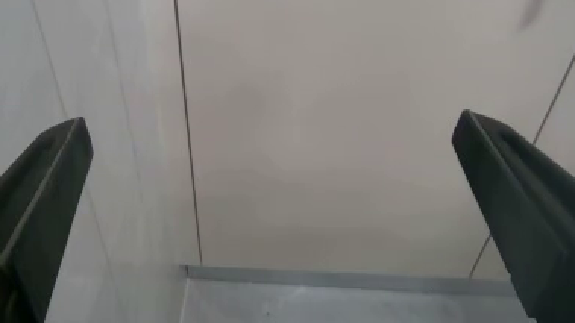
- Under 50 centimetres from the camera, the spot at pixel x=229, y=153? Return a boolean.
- false
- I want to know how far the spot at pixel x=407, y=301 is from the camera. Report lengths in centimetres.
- Approximately 83.9 centimetres.
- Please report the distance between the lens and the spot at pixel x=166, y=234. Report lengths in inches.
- I'd say 24.9 inches.
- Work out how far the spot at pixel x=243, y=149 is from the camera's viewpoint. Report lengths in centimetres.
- Its depth is about 59.3 centimetres.
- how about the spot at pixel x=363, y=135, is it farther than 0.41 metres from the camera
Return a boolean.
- true
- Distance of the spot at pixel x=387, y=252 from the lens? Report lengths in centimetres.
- The spot at pixel x=387, y=252 sits about 73.1 centimetres away.
